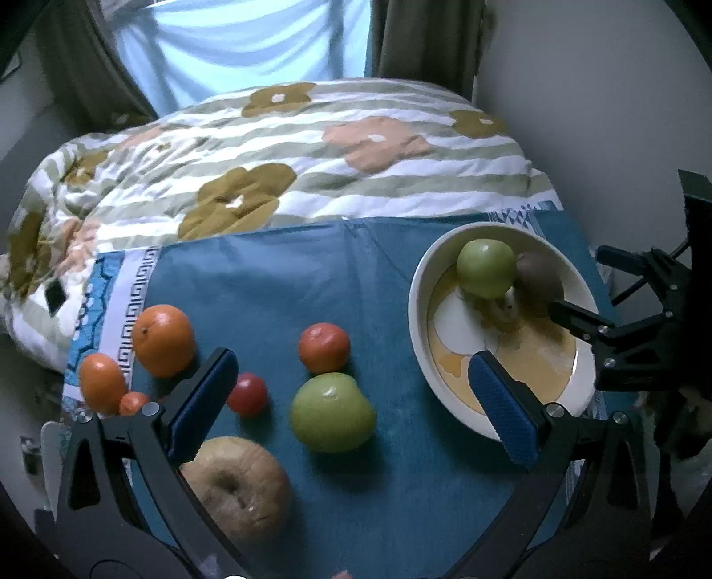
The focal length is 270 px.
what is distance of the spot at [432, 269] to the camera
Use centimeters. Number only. 22.3
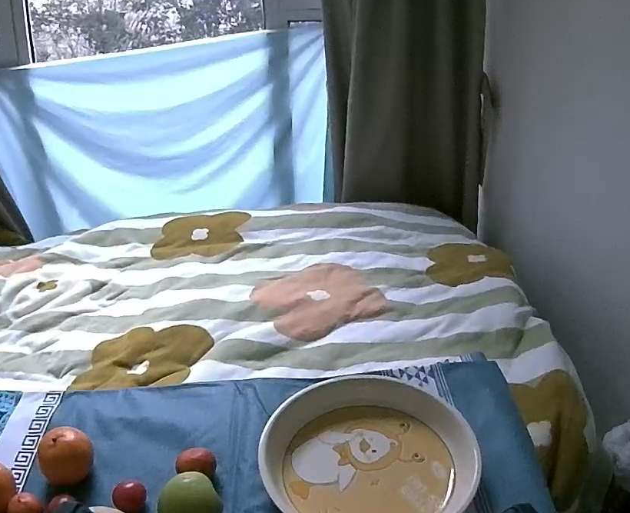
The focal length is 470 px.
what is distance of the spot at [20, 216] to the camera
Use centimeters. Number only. 159.6
